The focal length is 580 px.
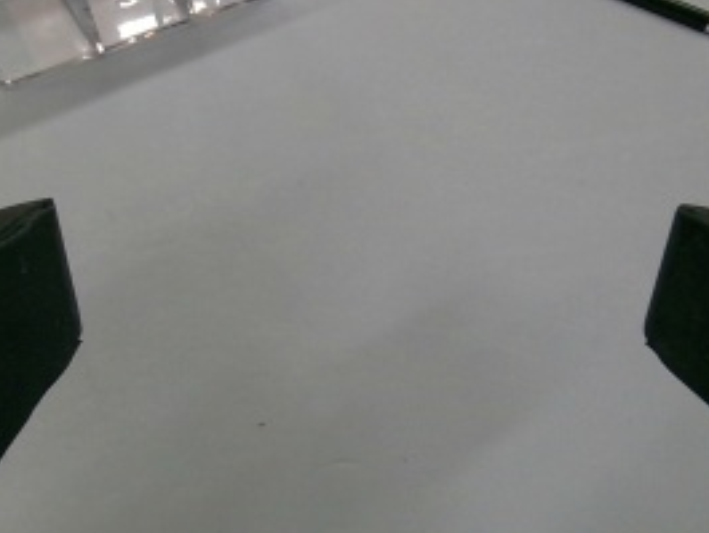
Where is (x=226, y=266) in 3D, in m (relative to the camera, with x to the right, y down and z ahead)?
(-0.042, 0.000, 0.187)

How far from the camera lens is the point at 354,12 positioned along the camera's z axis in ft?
0.861

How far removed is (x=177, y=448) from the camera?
15.6 centimetres

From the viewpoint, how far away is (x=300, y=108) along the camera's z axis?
0.228 m

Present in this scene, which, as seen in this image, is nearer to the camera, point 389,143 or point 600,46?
point 389,143

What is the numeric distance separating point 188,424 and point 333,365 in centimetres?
4.4

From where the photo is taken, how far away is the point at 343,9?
0.862ft

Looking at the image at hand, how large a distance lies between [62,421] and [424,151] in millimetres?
151

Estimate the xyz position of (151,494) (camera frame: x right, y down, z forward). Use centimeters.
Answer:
(-5.3, 6.0, 14.9)

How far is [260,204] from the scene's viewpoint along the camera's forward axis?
202mm

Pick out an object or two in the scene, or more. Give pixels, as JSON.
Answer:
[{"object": "clear plastic divided box", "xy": [103, 6]}]

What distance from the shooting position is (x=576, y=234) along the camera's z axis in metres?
0.203

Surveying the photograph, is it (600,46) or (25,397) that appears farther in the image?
(600,46)

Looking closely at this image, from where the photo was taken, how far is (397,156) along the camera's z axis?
0.713 ft

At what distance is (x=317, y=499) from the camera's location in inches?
5.97

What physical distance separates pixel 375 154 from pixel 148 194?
8.3 centimetres

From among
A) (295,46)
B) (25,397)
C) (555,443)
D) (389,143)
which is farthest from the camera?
(295,46)

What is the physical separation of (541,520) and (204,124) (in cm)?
17.4
